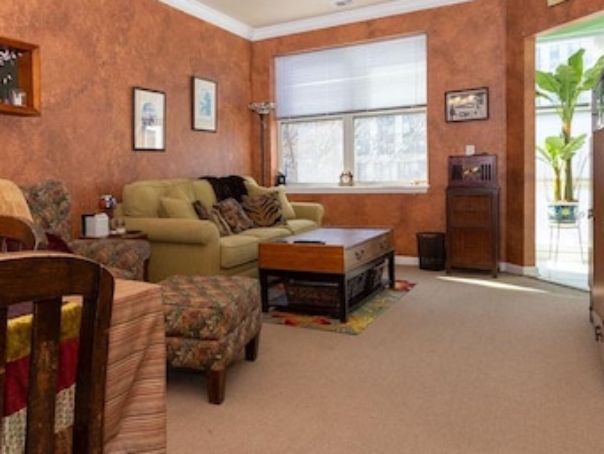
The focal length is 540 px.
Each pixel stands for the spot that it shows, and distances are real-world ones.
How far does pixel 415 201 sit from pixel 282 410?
412cm

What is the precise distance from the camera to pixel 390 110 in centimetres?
638

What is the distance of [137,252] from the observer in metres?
3.54

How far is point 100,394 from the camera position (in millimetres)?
774

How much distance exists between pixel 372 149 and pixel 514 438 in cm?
453

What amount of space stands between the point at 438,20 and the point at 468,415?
182 inches

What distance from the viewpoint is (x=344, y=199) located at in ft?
21.6

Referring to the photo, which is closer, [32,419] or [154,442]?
[32,419]

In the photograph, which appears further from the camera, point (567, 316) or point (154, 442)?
point (567, 316)

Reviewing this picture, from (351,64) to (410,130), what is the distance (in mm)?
1044

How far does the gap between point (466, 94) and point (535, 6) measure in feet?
3.28

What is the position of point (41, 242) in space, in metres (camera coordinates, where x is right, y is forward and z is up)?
(-0.80, 1.55, -0.05)

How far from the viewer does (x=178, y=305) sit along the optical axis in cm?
254

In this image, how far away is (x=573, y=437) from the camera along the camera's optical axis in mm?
2418

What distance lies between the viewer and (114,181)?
4.54 m

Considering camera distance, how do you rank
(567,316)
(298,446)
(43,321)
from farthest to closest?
1. (567,316)
2. (298,446)
3. (43,321)

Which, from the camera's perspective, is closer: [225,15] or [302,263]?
[302,263]

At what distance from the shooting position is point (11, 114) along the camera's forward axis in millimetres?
3464

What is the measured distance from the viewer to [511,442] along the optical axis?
2.34m

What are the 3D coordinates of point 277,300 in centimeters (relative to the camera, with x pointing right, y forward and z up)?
(-23, 454, -60)

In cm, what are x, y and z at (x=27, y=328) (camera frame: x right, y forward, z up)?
(-44, 82, -16)

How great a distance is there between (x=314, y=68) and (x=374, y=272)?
9.82 ft

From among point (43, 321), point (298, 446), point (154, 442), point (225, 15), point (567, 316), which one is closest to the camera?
point (43, 321)
